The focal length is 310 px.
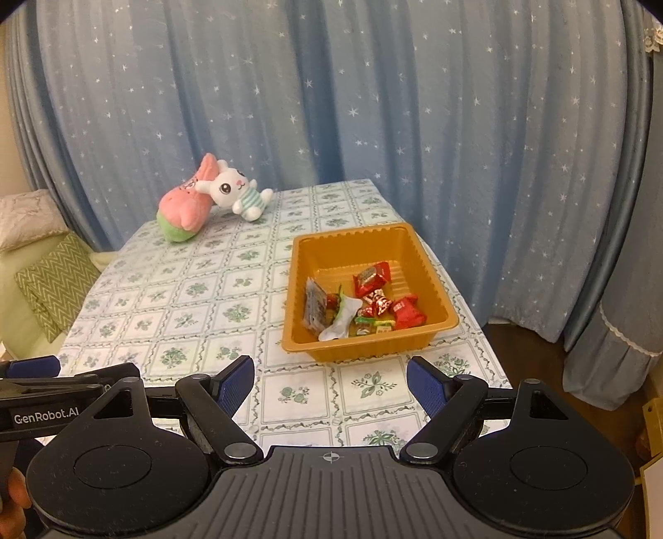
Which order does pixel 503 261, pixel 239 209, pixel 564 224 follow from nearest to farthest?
1. pixel 239 209
2. pixel 564 224
3. pixel 503 261

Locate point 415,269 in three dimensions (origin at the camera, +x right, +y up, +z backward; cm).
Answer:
(13.6, 2.8, -48.3)

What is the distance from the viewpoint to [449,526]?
0.036 m

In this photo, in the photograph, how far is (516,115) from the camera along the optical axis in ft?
2.449

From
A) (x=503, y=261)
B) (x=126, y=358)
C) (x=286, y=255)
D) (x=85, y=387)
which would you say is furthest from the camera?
(x=503, y=261)

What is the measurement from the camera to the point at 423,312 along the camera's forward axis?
1.454 feet

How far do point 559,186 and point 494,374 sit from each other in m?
0.938

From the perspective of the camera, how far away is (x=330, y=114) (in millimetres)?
879

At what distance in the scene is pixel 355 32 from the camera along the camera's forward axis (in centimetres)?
67.1

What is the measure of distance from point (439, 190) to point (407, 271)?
587 mm

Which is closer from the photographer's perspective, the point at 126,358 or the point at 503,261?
the point at 126,358

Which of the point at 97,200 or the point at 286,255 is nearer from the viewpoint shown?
the point at 286,255

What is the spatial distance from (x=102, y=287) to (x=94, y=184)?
89.7 cm

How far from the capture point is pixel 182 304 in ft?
1.827

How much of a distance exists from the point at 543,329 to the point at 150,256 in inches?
62.20

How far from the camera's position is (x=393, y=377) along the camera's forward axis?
14.89 inches

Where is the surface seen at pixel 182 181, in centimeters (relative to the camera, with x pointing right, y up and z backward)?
(-57.3, 40.9, -106.1)

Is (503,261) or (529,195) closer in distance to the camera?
(529,195)

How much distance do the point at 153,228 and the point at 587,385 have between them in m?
1.743

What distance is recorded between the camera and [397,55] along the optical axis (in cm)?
73.2

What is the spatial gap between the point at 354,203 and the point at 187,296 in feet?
1.547

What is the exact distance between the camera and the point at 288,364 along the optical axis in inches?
16.46

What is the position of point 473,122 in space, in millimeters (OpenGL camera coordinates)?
(431, 495, -769)
